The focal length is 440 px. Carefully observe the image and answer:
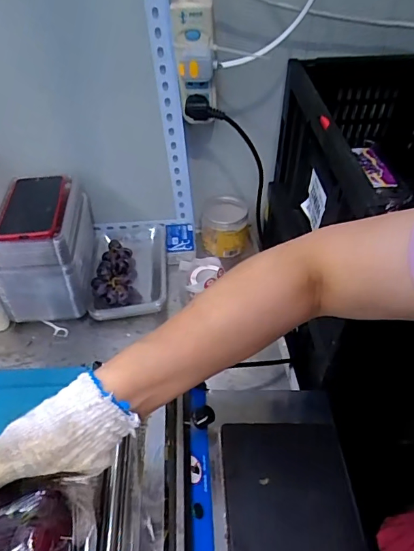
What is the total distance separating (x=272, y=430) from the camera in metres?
0.48

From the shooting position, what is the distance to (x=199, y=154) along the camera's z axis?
0.76 m

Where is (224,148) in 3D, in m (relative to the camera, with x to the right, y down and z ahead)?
(0.030, -0.221, 0.760)

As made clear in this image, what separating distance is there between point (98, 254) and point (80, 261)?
39mm

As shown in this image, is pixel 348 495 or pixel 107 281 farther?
pixel 107 281

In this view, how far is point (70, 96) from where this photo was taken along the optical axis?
2.364ft

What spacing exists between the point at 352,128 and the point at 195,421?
1.775 feet

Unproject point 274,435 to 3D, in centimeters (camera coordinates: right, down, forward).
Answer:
(7.3, 17.3, 47.4)

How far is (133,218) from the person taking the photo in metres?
0.86

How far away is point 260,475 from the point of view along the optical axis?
44.0 cm

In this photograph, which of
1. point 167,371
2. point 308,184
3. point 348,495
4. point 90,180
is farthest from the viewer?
point 90,180

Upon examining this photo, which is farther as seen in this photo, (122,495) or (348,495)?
(348,495)

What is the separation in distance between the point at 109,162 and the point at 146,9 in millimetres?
268

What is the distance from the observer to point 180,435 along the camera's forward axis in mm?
409

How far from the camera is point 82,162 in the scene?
0.79 m

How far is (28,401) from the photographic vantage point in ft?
1.45

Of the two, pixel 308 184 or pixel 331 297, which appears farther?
pixel 308 184

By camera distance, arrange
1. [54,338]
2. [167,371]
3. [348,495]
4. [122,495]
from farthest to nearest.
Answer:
[54,338]
[348,495]
[122,495]
[167,371]

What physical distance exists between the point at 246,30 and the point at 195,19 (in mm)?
79

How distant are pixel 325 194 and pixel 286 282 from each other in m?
0.26

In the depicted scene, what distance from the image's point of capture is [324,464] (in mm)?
456

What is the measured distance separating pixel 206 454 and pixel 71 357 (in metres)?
0.32

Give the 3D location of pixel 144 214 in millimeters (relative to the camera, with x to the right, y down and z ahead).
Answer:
(-122, -120, 857)
